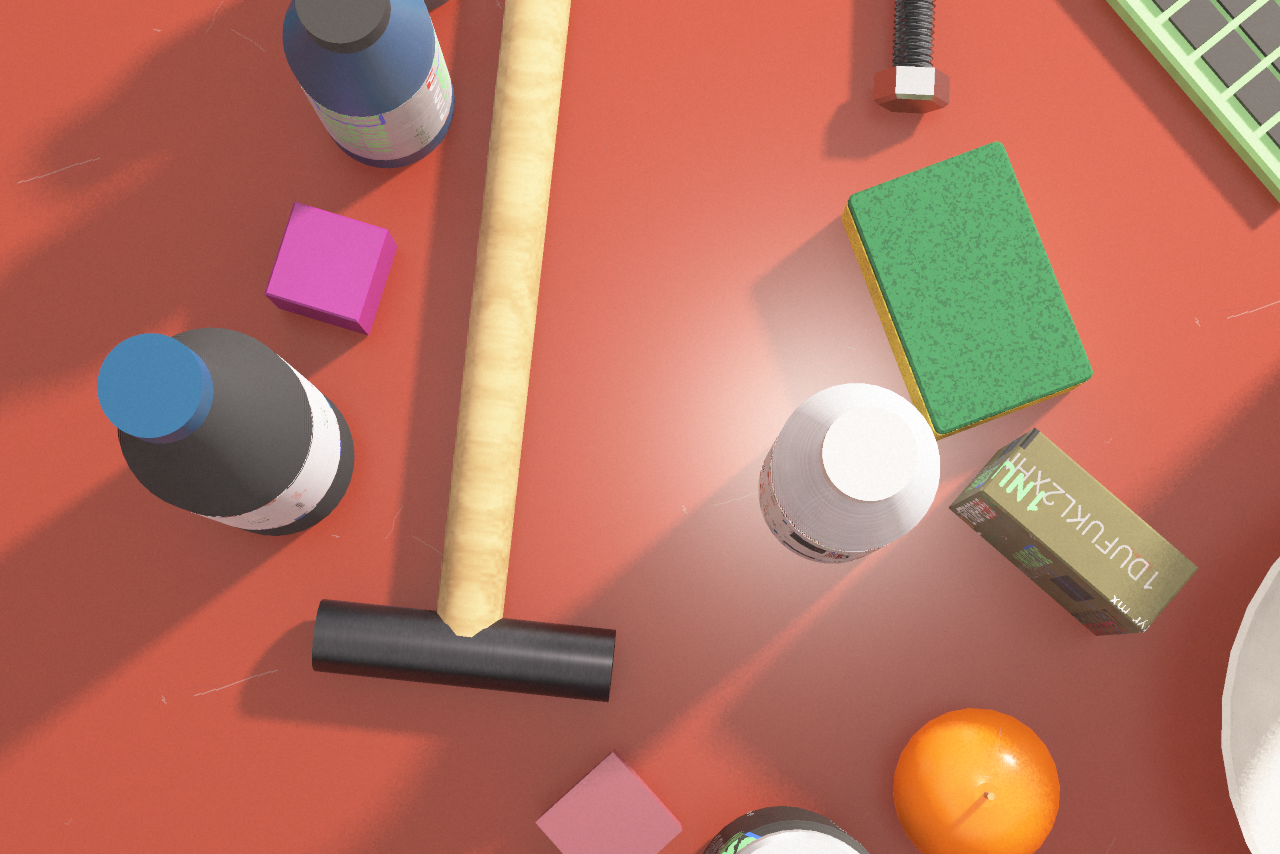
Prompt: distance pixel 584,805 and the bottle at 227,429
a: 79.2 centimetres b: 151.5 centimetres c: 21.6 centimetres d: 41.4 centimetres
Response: c

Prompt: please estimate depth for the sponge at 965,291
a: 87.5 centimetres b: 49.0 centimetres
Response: a

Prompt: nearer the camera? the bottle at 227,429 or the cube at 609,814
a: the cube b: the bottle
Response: b

